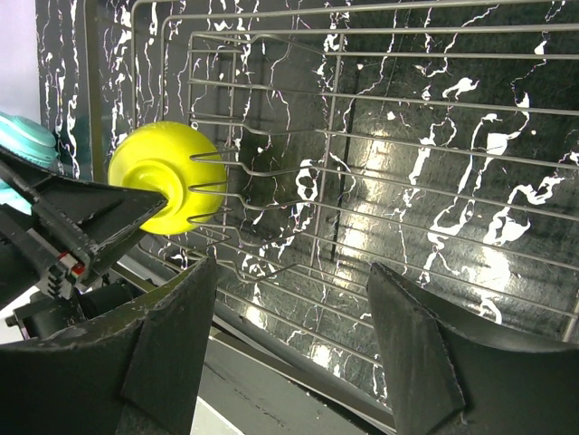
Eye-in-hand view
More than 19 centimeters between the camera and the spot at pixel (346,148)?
Yes.
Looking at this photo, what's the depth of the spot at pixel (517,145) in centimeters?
24.1
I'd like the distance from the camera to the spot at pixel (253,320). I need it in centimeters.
41.3
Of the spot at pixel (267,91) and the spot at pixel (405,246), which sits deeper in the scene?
spot at pixel (267,91)
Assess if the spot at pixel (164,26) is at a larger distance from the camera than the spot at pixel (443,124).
Yes.
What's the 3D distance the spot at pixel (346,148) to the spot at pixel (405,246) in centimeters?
9.8
